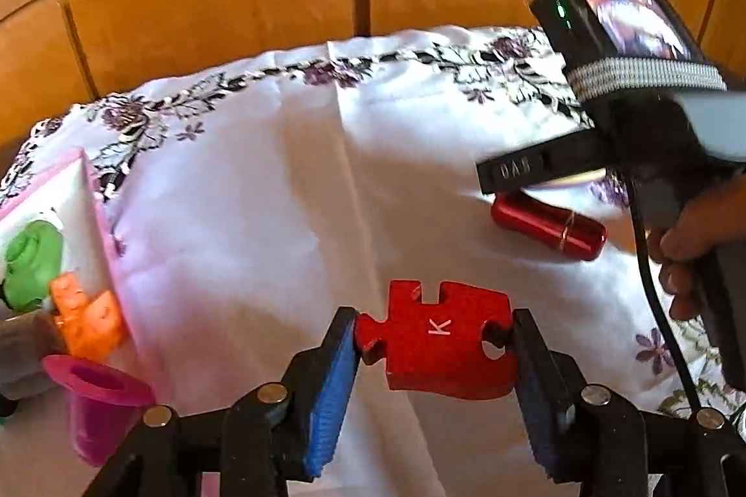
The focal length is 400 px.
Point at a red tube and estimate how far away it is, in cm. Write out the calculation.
Position in the image: (549, 227)
Edges: (491, 203), (603, 246)
Size in the image = √((603 - 491)² + (246 - 203)²) = 120 px
Real size ≈ 7.4 cm
Distance from the camera = focal length × real size / size in the image = 400 × 7.4 / 120 = 24.7 cm
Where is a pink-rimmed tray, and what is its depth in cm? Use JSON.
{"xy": [97, 216], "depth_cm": 21.7}
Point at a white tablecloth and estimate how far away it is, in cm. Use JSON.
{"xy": [255, 214], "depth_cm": 23.7}
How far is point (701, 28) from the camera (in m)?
0.697
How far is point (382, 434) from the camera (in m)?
0.152
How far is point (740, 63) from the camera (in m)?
0.840
